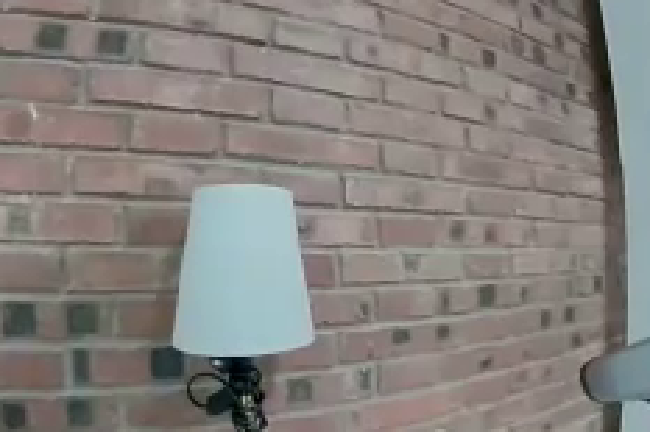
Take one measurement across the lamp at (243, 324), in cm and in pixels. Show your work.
Real size ≈ 14.6 cm
Edges: (174, 324), (313, 324)
Apparent size = 313 - 174 = 139 px
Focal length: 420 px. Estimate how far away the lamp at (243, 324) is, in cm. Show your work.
Depth = focal length × real size / apparent size = 420 × 14.6 / 139 = 44.1 cm
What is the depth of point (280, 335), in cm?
41.2
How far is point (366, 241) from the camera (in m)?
0.646
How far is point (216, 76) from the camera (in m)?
0.537
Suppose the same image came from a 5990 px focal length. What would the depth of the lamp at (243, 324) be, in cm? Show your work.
Depth = focal length × real size / apparent size = 5990 × 14.6 / 139 = 629.2 cm
